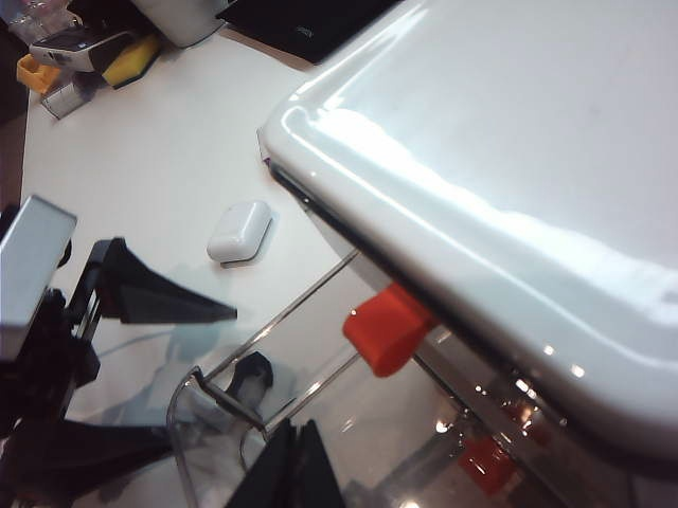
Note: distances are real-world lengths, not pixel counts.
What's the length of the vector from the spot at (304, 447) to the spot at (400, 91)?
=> Roughly 83 mm.
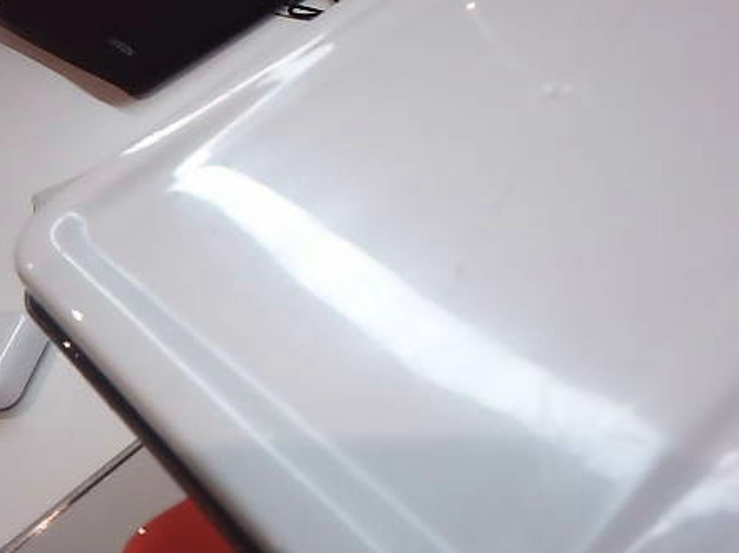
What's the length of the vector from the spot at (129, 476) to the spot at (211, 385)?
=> Roughly 224 mm.
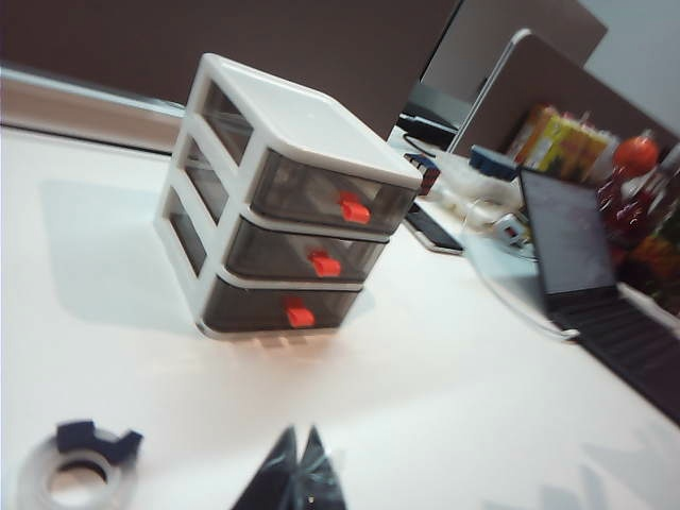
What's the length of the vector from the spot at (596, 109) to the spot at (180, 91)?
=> Roughly 948 mm.
